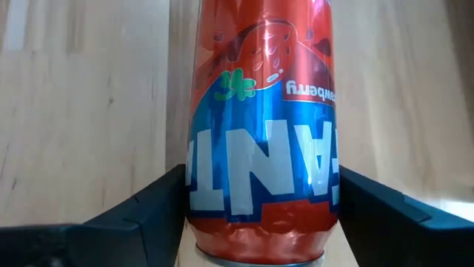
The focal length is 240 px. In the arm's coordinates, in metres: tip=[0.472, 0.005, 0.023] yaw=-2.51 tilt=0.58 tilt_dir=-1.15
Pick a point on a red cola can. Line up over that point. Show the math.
Red cola can: pixel (262, 163)
Spot straight below the gripper: (264, 174)
Gap right in the picture ≈ -0.010 m
Gap up in the picture ≈ 0.002 m
Picture right, in the arm's axes = (cos(yaw), sin(yaw)) = (cos(-2.51), sin(-2.51)) = (-0.807, -0.590)
Picture up, in the arm's axes = (-sin(yaw), cos(yaw)) = (0.590, -0.807)
Move = gap right · picture right + gap up · picture up = -0.010 · (-0.807, -0.590) + 0.002 · (0.590, -0.807) = (0.009, 0.004) m
New position = tip + move = (0.472, 0.005) + (0.009, 0.004) = (0.481, 0.009) m
Length of the move = √(0.009² + 0.004²) = 0.010 m
Already lined up (within 0.02 m)? 0.010 < 0.02, so yes
